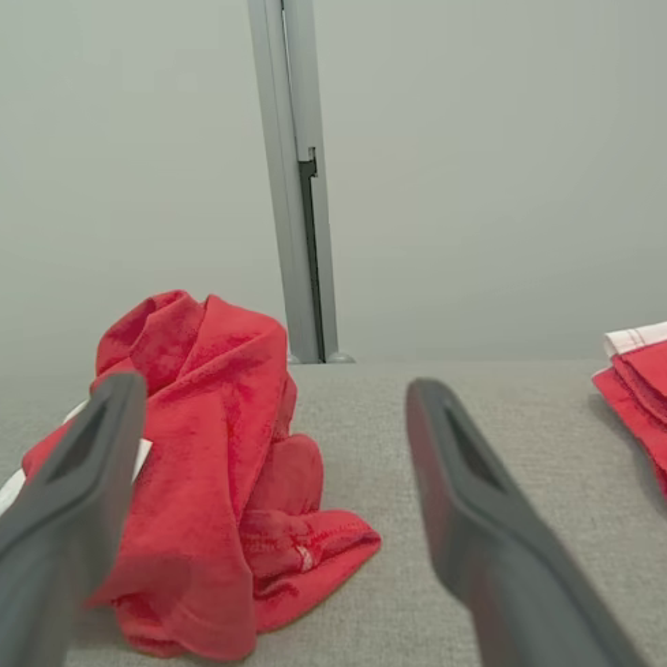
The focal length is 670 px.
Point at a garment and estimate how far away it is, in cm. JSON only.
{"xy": [233, 558], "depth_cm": 25.0}
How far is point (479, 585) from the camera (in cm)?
7.8
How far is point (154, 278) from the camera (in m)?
0.882
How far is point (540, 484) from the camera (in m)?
0.352
